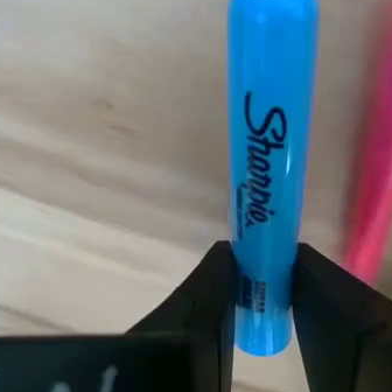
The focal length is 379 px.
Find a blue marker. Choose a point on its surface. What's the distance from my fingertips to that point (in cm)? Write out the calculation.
Where the fingertips would meet: at (265, 263), depth ≈ 11.0 cm
Blue marker: at (270, 159), depth ≈ 7.5 cm
Ahead = object depth - fingertip depth = 7.5 - 11.0 = -3.5 cm
Right of the fingertips ≈ -0.2 cm
Down from the fingertips ≈ -2.7 cm
Total distance = √(ahead² + right² + down²) = √((-3.5)² + (-0.2)² + (-2.7)²) = 4.4 cm
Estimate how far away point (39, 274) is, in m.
0.131
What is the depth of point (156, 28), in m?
0.089
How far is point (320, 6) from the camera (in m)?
0.087
